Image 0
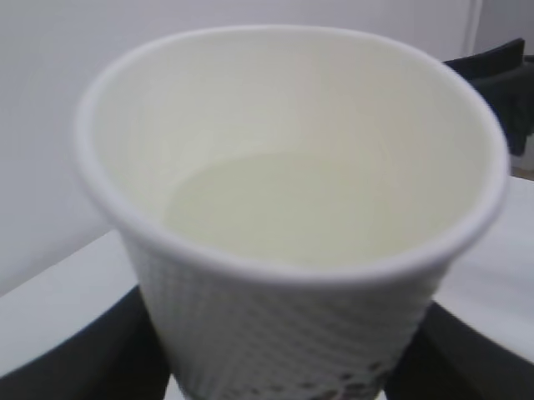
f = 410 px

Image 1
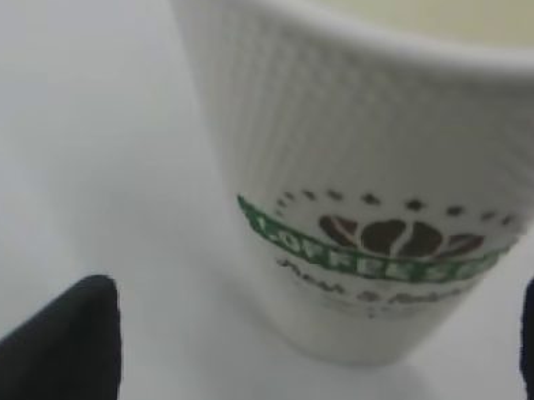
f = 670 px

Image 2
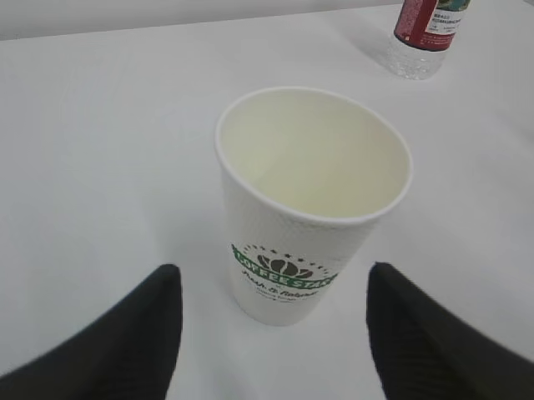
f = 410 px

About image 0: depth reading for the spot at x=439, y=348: 0.072 m
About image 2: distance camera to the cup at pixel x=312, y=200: 0.236 m
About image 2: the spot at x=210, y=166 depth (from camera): 0.317 m
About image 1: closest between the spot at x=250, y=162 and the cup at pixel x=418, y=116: the cup at pixel x=418, y=116
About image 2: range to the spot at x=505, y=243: 0.302 m
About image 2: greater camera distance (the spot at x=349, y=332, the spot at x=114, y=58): the spot at x=114, y=58
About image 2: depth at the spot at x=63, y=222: 0.264 m
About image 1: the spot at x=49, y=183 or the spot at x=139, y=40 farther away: the spot at x=139, y=40
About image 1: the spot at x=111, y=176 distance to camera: 0.192 m
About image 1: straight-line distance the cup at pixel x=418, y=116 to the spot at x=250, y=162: 0.036 m
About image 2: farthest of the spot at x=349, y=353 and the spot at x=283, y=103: the spot at x=349, y=353
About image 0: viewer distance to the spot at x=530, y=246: 0.415 m
